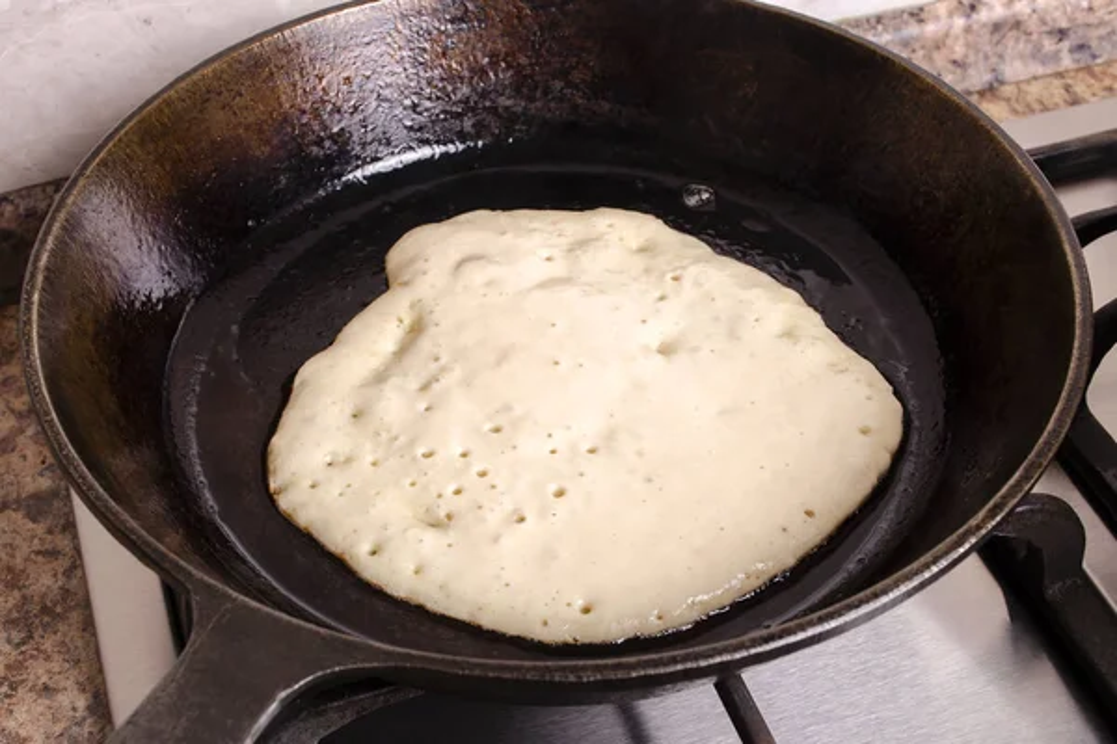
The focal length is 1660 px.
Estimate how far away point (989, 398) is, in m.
0.429
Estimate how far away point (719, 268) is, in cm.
46.7
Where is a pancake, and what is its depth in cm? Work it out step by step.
Position in the image: (576, 426)
Endpoints: (274, 438), (900, 421)
Size in pixels = sqrt((900 - 274)^2 + (438 - 421)^2) = 626 px
Real size: about 16.0 cm
Distance = focal length * real size / size in pixels = 1660 * 16.0 / 626 = 42.4 cm
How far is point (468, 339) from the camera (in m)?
0.445
